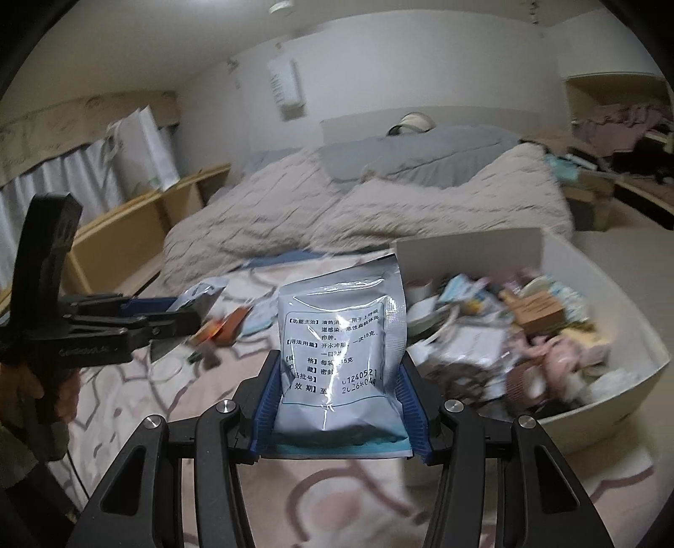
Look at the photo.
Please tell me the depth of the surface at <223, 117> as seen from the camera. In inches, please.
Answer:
approx. 43.7 inches
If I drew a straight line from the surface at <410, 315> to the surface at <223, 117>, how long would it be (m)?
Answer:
approx. 1.462 meters
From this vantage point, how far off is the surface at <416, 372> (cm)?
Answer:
approx. 9.7 centimeters
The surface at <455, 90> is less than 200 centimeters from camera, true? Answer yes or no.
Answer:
yes
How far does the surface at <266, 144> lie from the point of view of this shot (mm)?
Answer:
approx. 1190 millimeters
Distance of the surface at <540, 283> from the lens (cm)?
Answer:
approx. 28.3 centimeters
